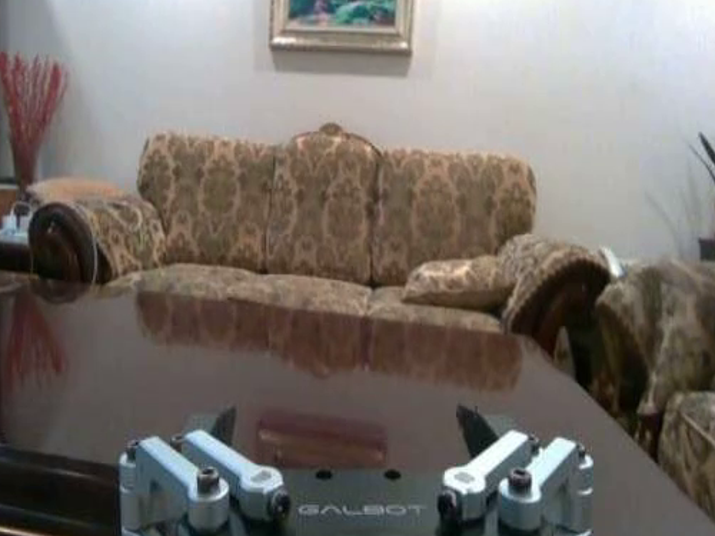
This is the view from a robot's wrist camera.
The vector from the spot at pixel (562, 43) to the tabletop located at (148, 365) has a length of 2.39 metres.
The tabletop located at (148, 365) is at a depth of 0.85 metres.
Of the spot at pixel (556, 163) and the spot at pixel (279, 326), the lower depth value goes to the spot at pixel (279, 326).
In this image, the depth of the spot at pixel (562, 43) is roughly 2.47 metres.
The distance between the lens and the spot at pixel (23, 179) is 2.58 metres.
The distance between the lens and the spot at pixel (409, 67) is 2.53 metres.
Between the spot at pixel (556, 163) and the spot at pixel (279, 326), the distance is 1.90 metres.
